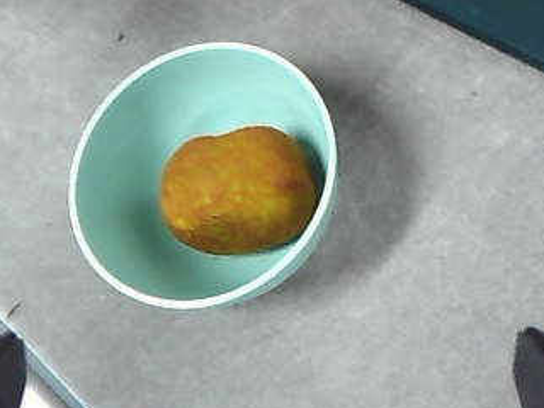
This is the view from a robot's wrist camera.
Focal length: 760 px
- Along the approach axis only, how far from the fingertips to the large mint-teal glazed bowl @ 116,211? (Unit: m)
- 0.218 metres
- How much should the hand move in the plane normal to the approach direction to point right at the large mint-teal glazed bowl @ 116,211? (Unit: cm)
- left: 7.1 centimetres / down: 7.3 centimetres
